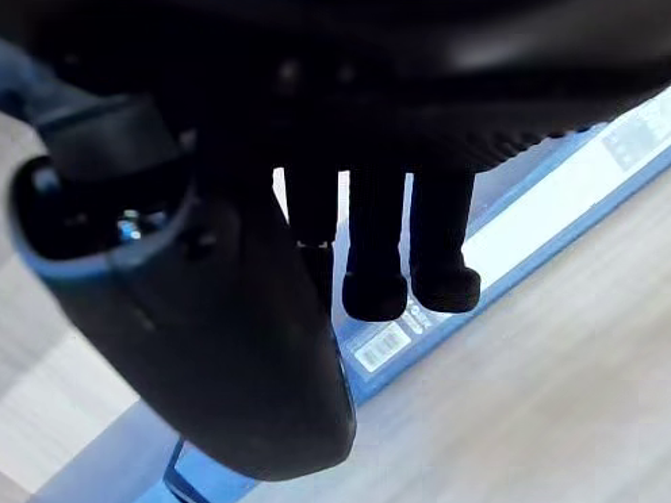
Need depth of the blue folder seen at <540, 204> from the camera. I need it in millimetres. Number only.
172
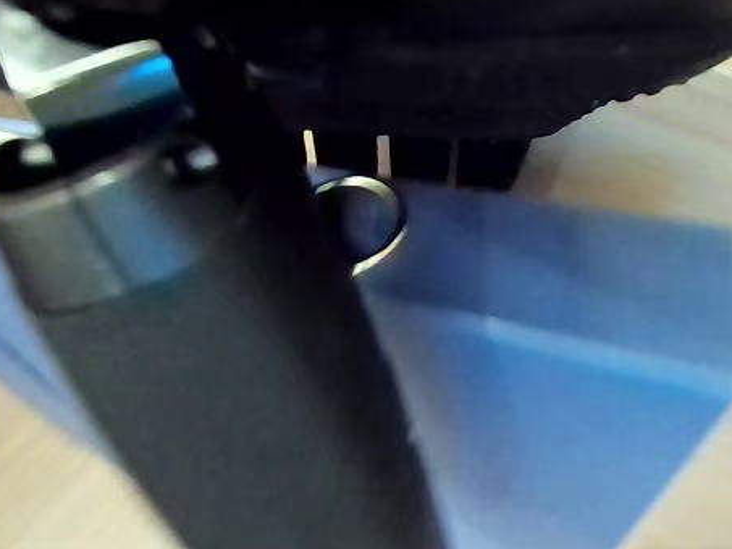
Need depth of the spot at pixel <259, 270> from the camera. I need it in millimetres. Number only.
51
